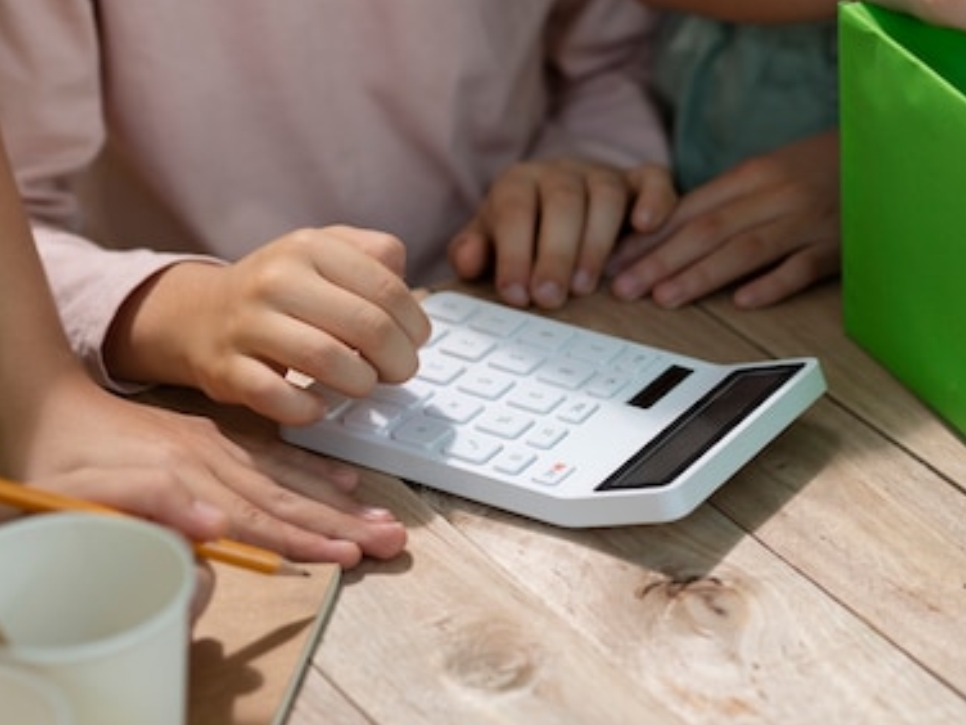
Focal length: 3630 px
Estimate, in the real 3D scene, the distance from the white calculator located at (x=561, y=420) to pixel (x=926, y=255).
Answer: 16 centimetres
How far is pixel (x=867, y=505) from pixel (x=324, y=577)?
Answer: 21 centimetres
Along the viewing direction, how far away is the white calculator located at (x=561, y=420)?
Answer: 142 centimetres
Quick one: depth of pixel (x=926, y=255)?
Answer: 142 centimetres
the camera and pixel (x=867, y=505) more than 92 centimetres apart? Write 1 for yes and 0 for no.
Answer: 1
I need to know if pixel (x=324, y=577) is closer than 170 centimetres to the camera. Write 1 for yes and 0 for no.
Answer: 1
